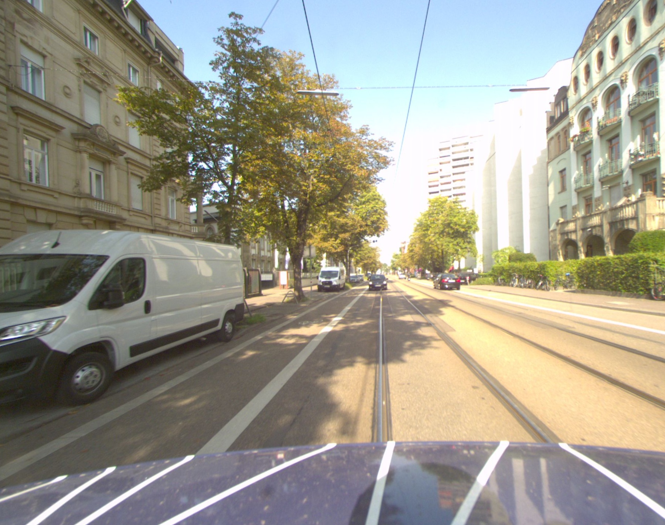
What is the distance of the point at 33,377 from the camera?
4415 mm

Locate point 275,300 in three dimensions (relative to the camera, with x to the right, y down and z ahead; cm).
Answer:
(-338, 248, 2274)

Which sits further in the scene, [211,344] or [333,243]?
[333,243]

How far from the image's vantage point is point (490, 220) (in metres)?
57.3

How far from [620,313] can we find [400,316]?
25.6 ft

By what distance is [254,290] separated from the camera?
25059 mm

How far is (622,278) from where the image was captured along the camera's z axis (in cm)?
1314

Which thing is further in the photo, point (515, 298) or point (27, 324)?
point (515, 298)

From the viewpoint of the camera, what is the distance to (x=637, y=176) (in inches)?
730

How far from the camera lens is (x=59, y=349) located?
475cm

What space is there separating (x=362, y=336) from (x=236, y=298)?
138 inches

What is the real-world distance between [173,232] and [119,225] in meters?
4.81

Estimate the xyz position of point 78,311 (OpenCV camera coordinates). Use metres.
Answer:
(-3.21, 0.65, 5.04)

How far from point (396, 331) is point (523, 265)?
66.5 feet

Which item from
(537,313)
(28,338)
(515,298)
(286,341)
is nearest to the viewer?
(28,338)

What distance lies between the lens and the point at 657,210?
15.9 m

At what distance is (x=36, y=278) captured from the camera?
5430 mm

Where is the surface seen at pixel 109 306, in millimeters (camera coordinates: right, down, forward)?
(-3085, 644, 5452)

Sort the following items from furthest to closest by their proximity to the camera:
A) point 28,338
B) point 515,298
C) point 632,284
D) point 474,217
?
point 474,217, point 515,298, point 632,284, point 28,338

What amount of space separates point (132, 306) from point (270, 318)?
8878 millimetres

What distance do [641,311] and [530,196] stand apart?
3124cm

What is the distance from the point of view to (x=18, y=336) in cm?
457

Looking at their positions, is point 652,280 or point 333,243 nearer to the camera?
point 652,280
